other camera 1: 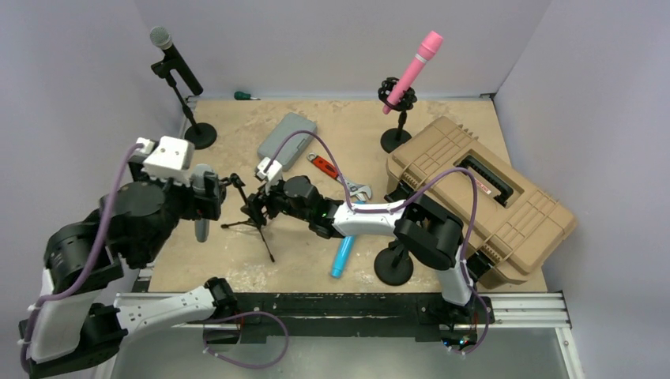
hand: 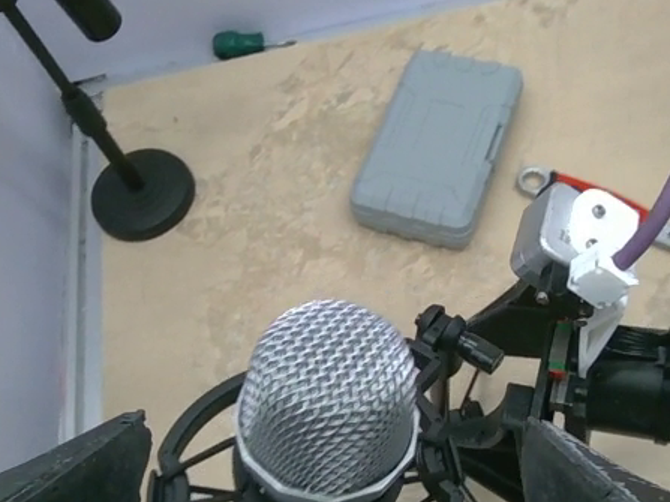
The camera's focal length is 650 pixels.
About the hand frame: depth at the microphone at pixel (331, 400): 15.3 cm.
